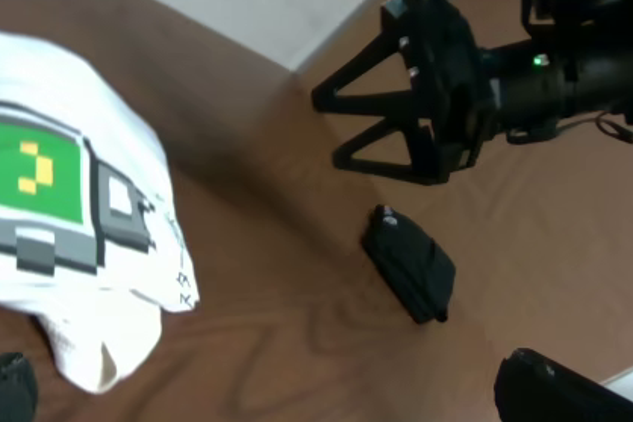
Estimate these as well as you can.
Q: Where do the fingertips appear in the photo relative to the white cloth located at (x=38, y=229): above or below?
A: Below
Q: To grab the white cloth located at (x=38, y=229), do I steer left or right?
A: Left
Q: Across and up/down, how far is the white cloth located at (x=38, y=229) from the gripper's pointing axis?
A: Left: 11.6 centimetres and down: 5.0 centimetres
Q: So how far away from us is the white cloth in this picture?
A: Roughly 24.8 centimetres
